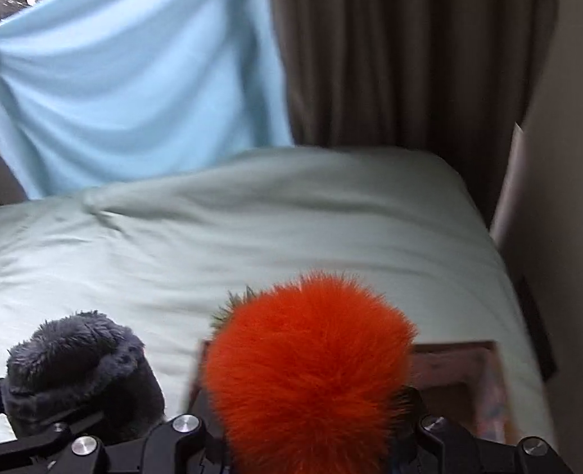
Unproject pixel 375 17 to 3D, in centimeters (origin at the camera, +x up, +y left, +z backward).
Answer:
(42.4, -15.3, -54.9)

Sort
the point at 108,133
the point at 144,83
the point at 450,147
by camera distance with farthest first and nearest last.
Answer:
1. the point at 108,133
2. the point at 144,83
3. the point at 450,147

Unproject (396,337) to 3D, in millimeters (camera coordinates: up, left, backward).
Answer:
(-28, -30, -93)

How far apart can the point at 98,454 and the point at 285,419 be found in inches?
1.94

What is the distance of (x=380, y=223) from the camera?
21.89 inches

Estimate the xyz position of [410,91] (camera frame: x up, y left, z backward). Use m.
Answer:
(0.316, -0.249, -0.661)

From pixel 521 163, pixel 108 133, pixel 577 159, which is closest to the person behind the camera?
pixel 577 159

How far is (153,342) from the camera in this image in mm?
465

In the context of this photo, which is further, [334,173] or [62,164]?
[62,164]

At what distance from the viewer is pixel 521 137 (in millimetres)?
604

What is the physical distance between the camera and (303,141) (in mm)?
753

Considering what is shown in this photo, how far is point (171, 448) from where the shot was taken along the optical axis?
0.067m

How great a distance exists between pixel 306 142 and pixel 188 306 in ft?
1.453

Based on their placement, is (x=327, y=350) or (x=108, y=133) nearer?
(x=327, y=350)

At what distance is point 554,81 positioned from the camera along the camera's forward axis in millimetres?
445

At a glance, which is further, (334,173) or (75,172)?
(75,172)

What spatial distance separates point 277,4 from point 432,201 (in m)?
0.466

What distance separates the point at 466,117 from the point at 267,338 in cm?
76.1

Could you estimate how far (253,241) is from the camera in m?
0.573

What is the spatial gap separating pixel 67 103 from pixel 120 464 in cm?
115.4

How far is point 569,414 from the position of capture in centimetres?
39.0

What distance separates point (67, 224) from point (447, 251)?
2.728ft

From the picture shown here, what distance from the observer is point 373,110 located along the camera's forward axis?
0.681 m
